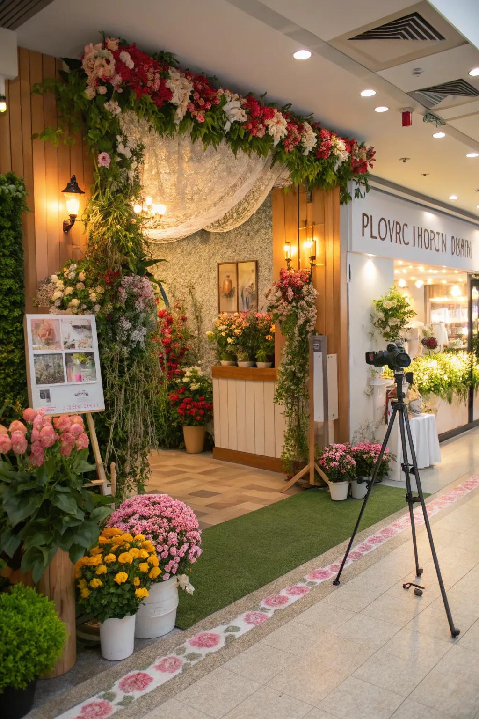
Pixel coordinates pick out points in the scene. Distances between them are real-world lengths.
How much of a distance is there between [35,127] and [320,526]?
3.39m

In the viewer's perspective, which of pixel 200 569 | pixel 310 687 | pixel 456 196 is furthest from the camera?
pixel 456 196

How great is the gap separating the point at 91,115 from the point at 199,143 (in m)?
0.97

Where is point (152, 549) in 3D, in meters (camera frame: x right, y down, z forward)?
(-0.41, 0.91, 2.87)

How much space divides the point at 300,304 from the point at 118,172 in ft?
8.01

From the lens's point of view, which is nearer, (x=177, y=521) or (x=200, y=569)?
(x=177, y=521)

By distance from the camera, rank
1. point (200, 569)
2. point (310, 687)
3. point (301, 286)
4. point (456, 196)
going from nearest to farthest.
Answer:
point (310, 687) → point (200, 569) → point (301, 286) → point (456, 196)

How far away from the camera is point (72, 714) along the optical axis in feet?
7.84

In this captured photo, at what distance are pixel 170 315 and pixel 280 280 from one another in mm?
2449

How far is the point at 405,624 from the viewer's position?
307 centimetres

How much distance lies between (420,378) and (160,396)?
4060 millimetres

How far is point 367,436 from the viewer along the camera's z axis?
6176 millimetres

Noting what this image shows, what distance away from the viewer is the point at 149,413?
12.7 ft

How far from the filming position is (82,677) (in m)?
2.66

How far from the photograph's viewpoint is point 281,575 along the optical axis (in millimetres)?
3713

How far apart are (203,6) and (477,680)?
11.6 feet

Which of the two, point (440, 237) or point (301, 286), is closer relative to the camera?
point (301, 286)

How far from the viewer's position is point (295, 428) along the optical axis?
590 cm

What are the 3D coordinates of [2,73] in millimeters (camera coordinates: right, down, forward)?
(-1309, -1578, 3322)

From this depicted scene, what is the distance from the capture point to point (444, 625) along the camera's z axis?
3051 millimetres

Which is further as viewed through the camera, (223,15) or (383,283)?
(383,283)

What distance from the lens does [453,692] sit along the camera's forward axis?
248cm

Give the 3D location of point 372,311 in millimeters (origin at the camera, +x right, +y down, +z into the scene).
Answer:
(1390, -503, 6301)
